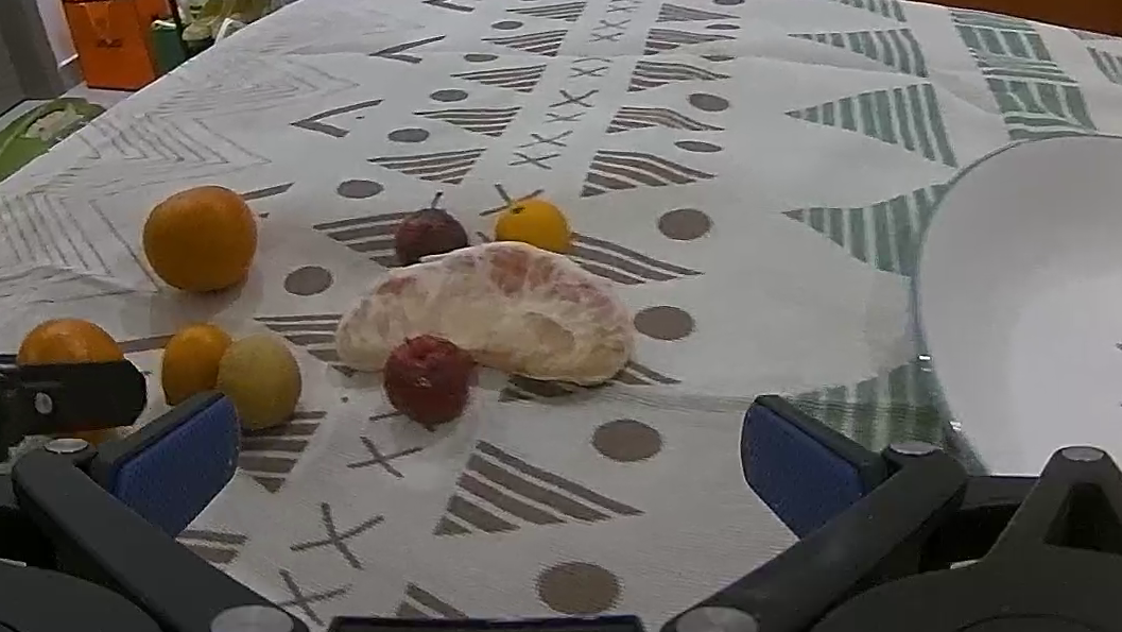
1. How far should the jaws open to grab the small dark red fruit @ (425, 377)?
Somewhere near 1.0 in.
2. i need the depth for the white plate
Its depth is about 8.4 in.
